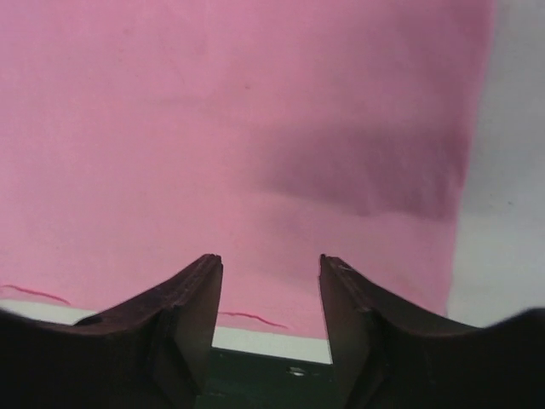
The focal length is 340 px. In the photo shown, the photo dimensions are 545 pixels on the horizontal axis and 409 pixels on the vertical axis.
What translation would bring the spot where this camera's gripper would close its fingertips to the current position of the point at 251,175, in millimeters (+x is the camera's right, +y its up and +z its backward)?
(-7, 34, -33)

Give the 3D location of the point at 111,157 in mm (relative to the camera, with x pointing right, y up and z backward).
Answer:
(-94, 27, -196)

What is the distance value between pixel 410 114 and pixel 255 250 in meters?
0.116

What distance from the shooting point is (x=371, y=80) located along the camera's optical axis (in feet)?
0.479

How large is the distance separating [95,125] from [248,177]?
0.299 ft

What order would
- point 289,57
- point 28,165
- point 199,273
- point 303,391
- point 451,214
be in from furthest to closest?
point 303,391
point 28,165
point 451,214
point 289,57
point 199,273

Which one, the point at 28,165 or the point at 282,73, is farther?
the point at 28,165

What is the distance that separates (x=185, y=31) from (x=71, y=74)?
7.1cm

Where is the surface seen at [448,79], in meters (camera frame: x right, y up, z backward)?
(0.075, 0.052, -0.141)

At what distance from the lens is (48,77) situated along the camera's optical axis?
17.8 cm

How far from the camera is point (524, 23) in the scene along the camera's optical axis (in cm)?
12.8

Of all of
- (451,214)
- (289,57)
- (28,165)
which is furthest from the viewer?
(28,165)

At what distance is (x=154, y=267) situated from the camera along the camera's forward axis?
235mm

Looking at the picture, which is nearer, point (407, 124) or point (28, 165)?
point (407, 124)

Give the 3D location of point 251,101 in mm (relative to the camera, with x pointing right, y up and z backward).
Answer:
(-9, 49, -162)

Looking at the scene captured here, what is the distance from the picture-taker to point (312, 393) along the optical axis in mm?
268

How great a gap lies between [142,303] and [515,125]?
164mm

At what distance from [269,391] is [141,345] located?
0.256m

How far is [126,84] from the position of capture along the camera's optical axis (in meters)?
0.171

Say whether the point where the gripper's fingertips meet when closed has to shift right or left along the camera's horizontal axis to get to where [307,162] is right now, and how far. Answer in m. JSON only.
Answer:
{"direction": "right", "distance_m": 0.022}

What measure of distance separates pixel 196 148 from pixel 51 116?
0.088 meters

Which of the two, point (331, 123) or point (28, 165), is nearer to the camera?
point (331, 123)

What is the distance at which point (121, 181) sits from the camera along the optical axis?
203 mm

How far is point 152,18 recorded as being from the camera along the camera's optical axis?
0.499 feet

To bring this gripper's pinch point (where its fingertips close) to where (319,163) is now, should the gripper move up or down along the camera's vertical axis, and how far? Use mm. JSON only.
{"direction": "up", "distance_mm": 39}

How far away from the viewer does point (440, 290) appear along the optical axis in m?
0.196

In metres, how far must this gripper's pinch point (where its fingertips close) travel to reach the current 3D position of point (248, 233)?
0.055
